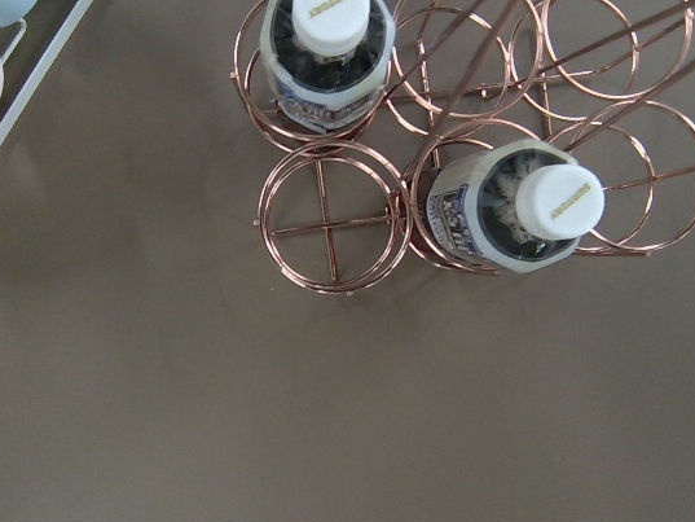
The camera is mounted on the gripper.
Operator: 300 millimetres — is the surface at (526,389) closer than that to the camera? Answer yes or no.
Robot: no
Operator: The surface at (500,174) vs the surface at (188,446): is the first one nearer the camera? Answer yes or no.
Robot: yes
Operator: what depth is the surface at (293,306) at
No need to be exact. Tell me briefly.
Robot: 438 millimetres.
Operator: distance from the surface at (500,174) to the surface at (114,488)? No need to be exact. Tell me briefly.
Robot: Roughly 350 millimetres.
Operator: Is the gap between the camera and the surface at (114,488) smaller than 210 millimetres? Answer yes or no.
Robot: no
Operator: Distance from the surface at (55,419) to the surface at (188,446)? No need to be exact. Tell me briefly.
Robot: 97 millimetres or so.
Operator: Find the distance between the surface at (55,419) and the camera. No need to be exact. Tell me briefly.
Robot: Roughly 426 millimetres from the viewpoint.
Operator: Estimate the distance from the camera to the surface at (363,280). No need to be exact. Tell me briefly.
Robot: The camera is 439 millimetres from the surface at (363,280).
